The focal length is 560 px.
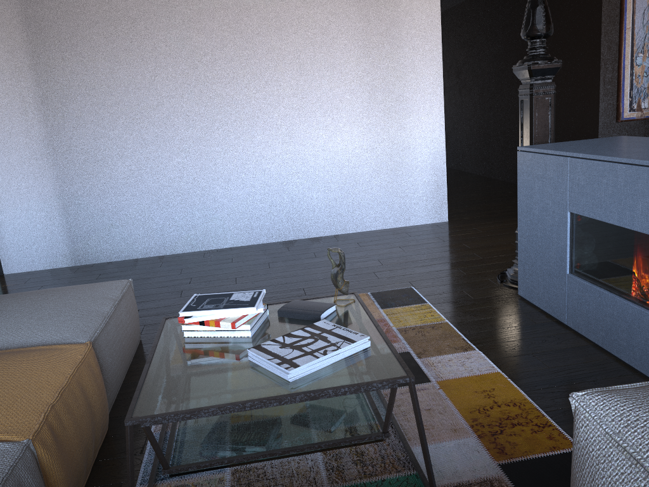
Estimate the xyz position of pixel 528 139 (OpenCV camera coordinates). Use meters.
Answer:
(1.16, -0.61, 3.20)

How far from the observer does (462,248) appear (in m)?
4.28

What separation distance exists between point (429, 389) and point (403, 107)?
3.29 m

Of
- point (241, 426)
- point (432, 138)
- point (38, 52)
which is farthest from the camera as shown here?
point (432, 138)

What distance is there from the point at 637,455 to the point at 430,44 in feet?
15.2

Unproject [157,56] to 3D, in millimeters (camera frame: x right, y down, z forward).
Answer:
(-1360, -1555, 4578)

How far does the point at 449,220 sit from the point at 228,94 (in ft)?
7.58

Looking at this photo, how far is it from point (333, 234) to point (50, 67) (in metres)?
2.71

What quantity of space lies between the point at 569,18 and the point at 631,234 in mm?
4183

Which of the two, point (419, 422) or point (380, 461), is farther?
point (380, 461)

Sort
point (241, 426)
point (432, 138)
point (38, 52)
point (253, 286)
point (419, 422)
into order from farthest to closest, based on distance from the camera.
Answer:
point (432, 138) > point (38, 52) > point (253, 286) > point (241, 426) > point (419, 422)

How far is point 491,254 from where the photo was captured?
4.06 meters

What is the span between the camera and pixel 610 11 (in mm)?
5057

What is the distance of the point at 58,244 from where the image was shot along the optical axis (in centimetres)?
480

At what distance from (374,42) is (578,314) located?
3.12 m

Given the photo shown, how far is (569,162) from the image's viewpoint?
8.27 ft

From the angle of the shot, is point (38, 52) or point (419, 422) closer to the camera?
point (419, 422)

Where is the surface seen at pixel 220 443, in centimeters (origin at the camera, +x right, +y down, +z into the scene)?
(-31, 58, 166)

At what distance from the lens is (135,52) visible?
455 centimetres

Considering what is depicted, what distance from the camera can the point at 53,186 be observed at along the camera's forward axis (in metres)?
4.68

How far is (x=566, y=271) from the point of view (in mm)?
2649

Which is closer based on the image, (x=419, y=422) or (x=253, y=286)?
(x=419, y=422)

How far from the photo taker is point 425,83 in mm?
4952
